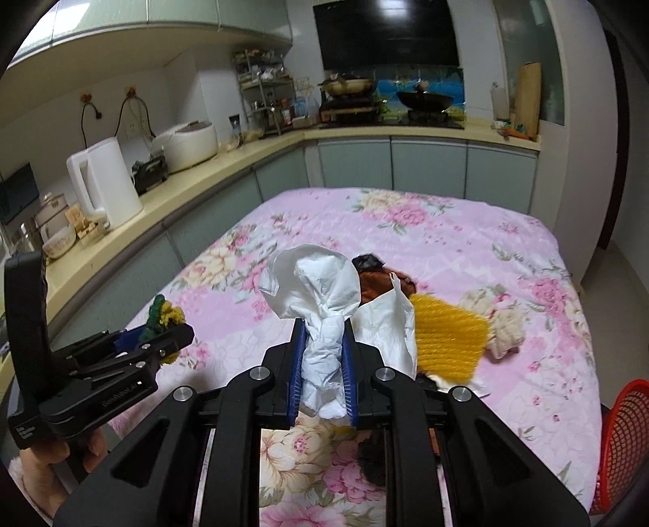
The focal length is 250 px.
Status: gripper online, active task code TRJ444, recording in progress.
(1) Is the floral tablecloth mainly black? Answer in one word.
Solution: No
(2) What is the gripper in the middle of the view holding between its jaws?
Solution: a crumpled white cloth or tissue
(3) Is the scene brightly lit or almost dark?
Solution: brightly lit
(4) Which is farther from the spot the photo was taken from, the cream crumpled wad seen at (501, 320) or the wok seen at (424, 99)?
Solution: The wok
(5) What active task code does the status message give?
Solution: TRJ444
